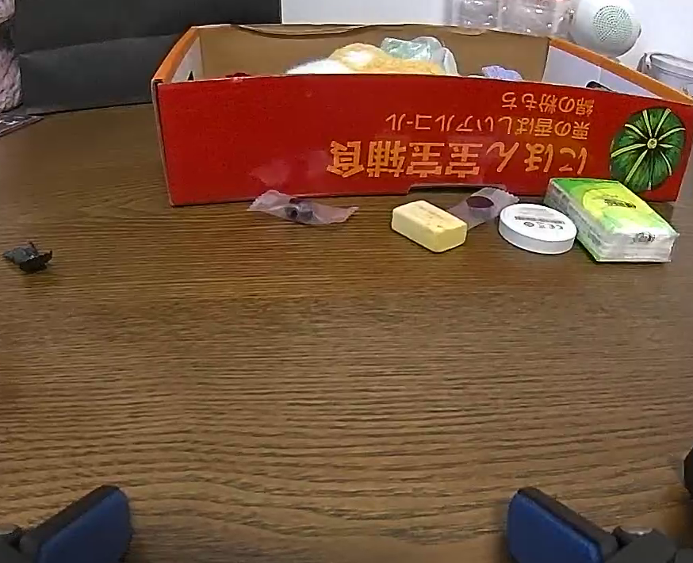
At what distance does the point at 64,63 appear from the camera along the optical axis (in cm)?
48.1

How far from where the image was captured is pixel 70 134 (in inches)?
17.23

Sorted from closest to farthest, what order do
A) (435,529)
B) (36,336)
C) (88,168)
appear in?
1. (435,529)
2. (36,336)
3. (88,168)

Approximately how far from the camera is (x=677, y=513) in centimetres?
14.8

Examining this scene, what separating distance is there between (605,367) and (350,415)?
10.0 centimetres

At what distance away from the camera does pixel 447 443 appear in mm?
173

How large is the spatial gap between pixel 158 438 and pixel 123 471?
16 mm

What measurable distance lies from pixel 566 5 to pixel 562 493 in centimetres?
54.8

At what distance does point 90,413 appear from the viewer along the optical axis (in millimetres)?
177

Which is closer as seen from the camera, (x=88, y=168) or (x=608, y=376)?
(x=608, y=376)

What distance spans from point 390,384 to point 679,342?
0.130 meters

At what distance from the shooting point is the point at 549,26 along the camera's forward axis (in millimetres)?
555

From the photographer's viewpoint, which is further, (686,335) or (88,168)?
(88,168)

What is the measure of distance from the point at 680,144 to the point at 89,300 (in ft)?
1.128

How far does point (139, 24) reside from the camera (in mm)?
474

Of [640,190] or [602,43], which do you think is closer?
[640,190]

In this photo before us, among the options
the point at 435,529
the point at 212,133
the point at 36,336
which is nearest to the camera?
the point at 435,529

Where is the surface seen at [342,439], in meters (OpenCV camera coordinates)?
(-0.001, 0.047, 0.173)

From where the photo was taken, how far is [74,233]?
284 mm

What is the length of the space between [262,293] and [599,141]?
216 millimetres

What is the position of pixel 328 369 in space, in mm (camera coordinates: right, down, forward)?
(-6, 30, 200)

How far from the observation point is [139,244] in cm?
27.3

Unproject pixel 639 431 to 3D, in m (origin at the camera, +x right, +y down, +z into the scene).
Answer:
(0.099, 0.048, 0.177)
